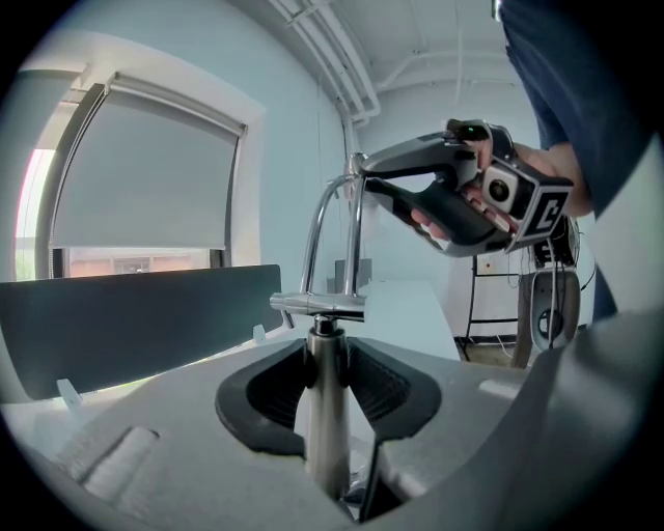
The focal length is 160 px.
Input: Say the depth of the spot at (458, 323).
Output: About 53.4 inches from the camera.
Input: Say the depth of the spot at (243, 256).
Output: About 24.4 inches from the camera.
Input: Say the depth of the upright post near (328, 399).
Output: About 3.6 inches from the camera.
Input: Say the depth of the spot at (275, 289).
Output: About 21.1 inches from the camera.
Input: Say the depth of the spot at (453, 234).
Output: About 3.8 inches from the camera.
